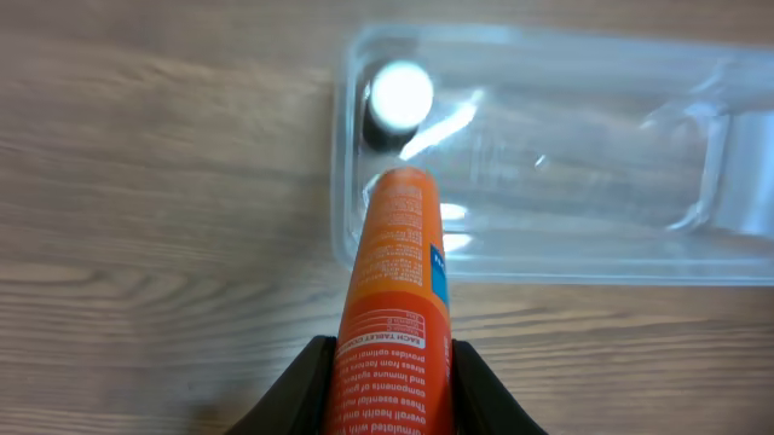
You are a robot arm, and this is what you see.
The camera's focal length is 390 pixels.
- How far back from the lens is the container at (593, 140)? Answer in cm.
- around 30.9 centimeters
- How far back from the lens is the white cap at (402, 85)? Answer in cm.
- around 17.8 centimeters
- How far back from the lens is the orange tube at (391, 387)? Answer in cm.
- around 7.1 centimeters
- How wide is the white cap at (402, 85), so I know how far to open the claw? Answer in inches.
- around 1.1 inches
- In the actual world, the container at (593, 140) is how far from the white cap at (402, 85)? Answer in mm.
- around 204 millimeters
